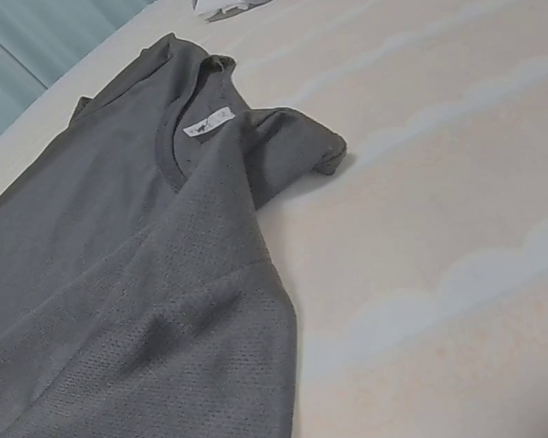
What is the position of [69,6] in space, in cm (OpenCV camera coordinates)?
(-72.4, -92.7, 128.3)

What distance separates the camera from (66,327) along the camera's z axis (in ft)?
0.505

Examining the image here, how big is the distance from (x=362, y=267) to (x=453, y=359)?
0.041m

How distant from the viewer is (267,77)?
25.5 centimetres

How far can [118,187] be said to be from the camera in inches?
9.27

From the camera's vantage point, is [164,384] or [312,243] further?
[312,243]

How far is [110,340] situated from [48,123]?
2.153 feet

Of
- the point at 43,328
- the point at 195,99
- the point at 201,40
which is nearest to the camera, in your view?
the point at 43,328

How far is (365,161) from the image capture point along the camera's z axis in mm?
158

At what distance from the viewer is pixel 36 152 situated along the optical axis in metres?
0.499

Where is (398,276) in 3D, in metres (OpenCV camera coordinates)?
(0.039, 0.016, 0.114)

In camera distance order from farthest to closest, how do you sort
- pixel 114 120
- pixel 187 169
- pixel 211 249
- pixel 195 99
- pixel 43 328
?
pixel 114 120 > pixel 195 99 > pixel 187 169 > pixel 43 328 > pixel 211 249

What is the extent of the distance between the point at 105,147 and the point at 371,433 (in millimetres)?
300

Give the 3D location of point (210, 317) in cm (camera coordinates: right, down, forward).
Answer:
(-2.1, 3.4, 12.3)

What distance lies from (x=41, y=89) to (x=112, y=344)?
1752 mm

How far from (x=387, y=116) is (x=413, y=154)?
0.031 m

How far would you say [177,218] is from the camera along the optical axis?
143mm

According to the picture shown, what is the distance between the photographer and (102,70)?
26.32 inches

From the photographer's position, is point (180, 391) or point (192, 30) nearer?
point (180, 391)

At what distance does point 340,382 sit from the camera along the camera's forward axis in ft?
0.319

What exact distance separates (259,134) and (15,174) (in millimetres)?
504

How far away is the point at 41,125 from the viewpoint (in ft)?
2.130

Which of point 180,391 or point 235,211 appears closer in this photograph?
point 180,391
